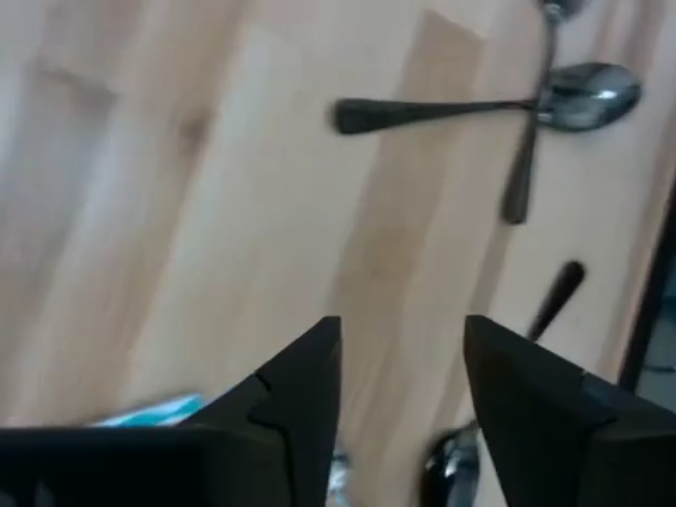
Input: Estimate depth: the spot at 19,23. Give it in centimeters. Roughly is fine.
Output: Looks like 21 centimeters.
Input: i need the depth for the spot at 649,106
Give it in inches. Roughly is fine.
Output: Roughly 12 inches.
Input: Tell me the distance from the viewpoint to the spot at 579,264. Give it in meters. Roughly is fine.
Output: 0.30 meters from the camera.
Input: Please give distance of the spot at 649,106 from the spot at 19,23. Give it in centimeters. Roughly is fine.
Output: Best guess: 38 centimeters.
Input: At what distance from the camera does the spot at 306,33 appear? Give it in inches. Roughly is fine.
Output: Maybe 10 inches.
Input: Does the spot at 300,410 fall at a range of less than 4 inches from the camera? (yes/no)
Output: Yes.
